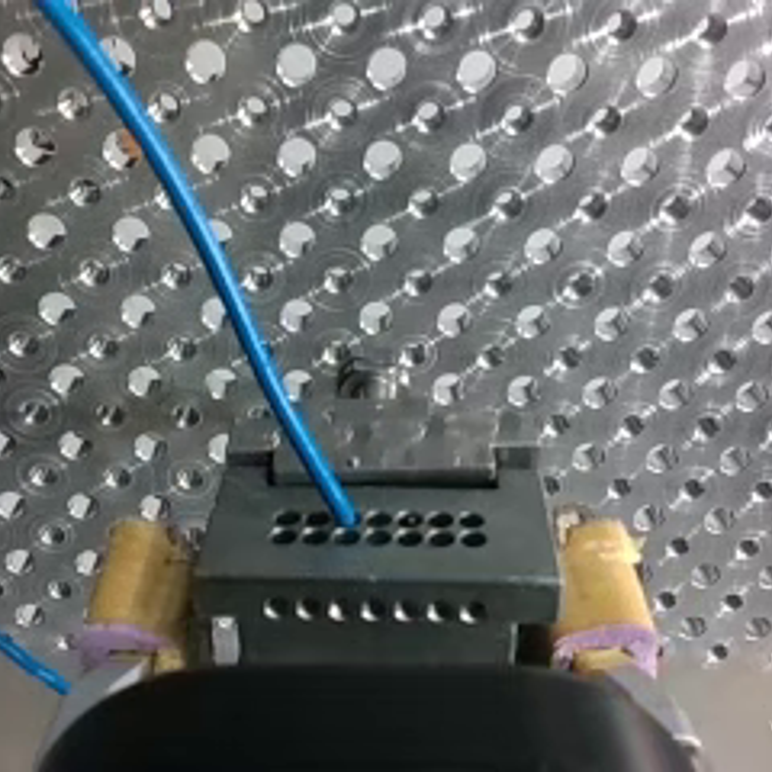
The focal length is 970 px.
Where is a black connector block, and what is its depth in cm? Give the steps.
Position in the image: (371, 564)
Endpoints: (197, 556), (554, 556)
Size in pixels = 554 - 197 = 357 px
Physical size ≈ 4.2 cm
Distance = focal length * physical size / size in pixels = 970 * 4.2 / 357 = 11.4 cm
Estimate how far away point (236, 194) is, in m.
0.227
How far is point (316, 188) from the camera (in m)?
0.227
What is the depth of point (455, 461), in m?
0.123
